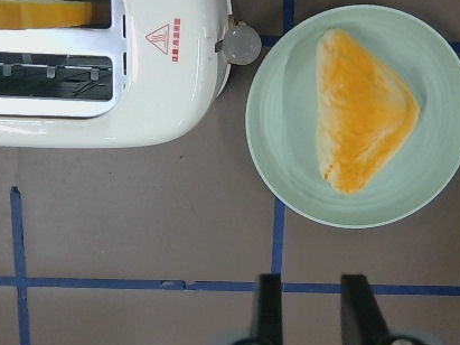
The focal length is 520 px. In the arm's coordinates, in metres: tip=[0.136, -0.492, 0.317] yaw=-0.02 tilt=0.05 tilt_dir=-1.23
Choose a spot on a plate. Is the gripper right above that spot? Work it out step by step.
Plate: at (281, 118)
Where the gripper would land: (279, 134)
Error right in the picture ≈ 0.002 m
Error up in the picture ≈ 0.015 m
Picture right, in the arm's axes = (cos(yaw), sin(yaw)) = (cos(-0.02), sin(-0.02)) = (1.000, -0.020)
Picture up, in the arm's axes = (-sin(yaw), cos(yaw)) = (0.020, 1.000)
Move = error right * picture right + error up * picture up = 0.002 * (1.000, -0.020) + 0.015 * (0.020, 1.000) = (0.002, 0.015) m
Target = tip + move = (0.136, -0.492) + (0.002, 0.015) = (0.138, -0.477) m
Distance to move = sqrt(0.002^2 + 0.015^2) = 0.015 m
Lined up (within 0.02 m)? 0.015 < 0.02, so yes
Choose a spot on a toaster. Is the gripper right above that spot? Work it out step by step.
Toaster: at (59, 35)
Where the gripper would land: (279, 134)
Error right in the picture ≈ -0.133 m
Error up in the picture ≈ 0.088 m
Picture right, in the arm's axes = (cos(yaw), sin(yaw)) = (cos(-0.02), sin(-0.02)) = (1.000, -0.020)
Picture up, in the arm's axes = (-sin(yaw), cos(yaw)) = (0.020, 1.000)
Move = error right * picture right + error up * picture up = -0.133 * (1.000, -0.020) + 0.088 * (0.020, 1.000) = (-0.131, 0.091) m
Target = tip + move = (0.136, -0.492) + (-0.131, 0.091) = (0.005, -0.401) m
Distance to move = sqrt((-0.131)^2 + 0.091^2) = 0.160 m
Lined up (within 0.02 m)? 0.160 >= 0.02, so no
